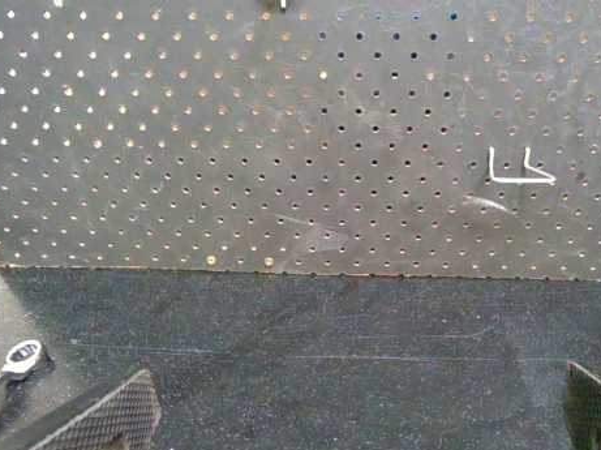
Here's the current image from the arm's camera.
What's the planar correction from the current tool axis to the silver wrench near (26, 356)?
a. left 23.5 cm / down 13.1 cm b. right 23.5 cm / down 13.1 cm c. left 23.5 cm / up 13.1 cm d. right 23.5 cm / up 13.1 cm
a
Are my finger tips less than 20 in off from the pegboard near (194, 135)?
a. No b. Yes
b
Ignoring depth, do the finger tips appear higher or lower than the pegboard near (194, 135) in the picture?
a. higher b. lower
b
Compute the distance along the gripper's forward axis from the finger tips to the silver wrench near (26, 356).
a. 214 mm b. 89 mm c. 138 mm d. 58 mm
c
